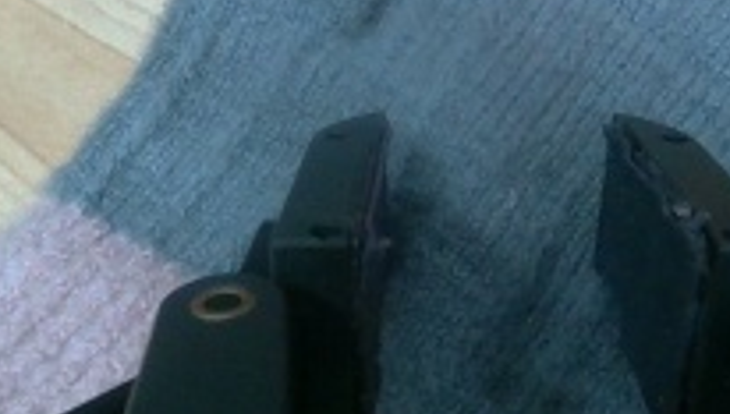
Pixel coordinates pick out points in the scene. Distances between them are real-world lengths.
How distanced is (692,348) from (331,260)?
3.3cm

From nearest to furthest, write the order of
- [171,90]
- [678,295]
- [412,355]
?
[678,295], [412,355], [171,90]

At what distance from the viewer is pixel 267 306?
2.62 inches

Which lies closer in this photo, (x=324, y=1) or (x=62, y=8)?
(x=324, y=1)

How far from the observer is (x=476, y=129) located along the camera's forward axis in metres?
0.100

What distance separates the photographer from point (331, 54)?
10.4 centimetres

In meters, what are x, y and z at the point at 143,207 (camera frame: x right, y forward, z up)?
(-0.032, 0.115, 0.000)

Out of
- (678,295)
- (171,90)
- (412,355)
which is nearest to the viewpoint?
(678,295)

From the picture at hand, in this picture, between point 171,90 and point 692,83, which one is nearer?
point 692,83

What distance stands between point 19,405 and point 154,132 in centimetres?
4.3

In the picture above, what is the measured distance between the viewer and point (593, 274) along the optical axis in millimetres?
93

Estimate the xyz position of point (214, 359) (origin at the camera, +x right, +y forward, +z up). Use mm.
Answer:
(-11, 61, -12)

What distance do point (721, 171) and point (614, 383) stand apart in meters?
0.027

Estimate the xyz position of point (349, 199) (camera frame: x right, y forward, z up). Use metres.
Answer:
(-0.001, 0.075, 0.001)

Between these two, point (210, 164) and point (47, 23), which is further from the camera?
point (47, 23)

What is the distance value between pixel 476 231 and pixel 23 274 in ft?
0.228

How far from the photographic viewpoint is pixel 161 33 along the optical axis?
0.131 meters

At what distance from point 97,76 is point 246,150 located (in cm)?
4.3

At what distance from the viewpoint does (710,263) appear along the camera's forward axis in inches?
2.63

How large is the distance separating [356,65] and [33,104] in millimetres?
59

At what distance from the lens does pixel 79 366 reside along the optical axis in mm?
115

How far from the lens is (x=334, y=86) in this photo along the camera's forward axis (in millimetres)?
103

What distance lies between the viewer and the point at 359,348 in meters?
0.072
